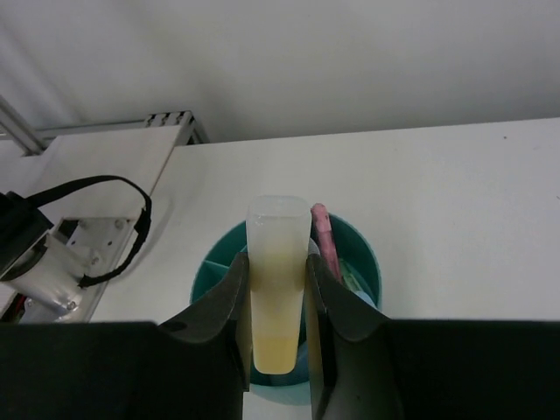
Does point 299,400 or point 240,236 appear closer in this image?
point 299,400

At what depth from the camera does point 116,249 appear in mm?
437

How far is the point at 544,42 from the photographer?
0.44 meters

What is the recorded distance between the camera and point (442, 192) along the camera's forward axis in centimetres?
39.5

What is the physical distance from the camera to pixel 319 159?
0.47 metres

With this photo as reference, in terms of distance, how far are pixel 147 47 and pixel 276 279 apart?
0.55 metres

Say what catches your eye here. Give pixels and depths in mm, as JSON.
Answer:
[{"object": "pink pen", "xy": [323, 231], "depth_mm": 279}, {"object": "pale yellow marker", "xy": [278, 298], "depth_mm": 151}, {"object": "green marker", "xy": [352, 280], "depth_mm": 294}]

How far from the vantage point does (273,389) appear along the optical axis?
22.2 cm

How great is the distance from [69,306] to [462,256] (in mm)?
431

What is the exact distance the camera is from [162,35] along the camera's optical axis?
0.53 metres

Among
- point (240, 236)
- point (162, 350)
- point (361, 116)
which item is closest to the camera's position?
point (162, 350)

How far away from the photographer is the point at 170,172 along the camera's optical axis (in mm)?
523

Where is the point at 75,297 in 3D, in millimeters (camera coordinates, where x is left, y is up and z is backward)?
(243, -96, -393)

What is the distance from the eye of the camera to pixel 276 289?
0.15m

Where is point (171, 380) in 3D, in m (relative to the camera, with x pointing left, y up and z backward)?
(0.016, -0.023, -0.048)

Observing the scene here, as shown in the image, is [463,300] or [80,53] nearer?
[463,300]

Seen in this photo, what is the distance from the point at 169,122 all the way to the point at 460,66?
0.48m

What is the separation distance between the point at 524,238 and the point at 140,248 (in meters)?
0.44
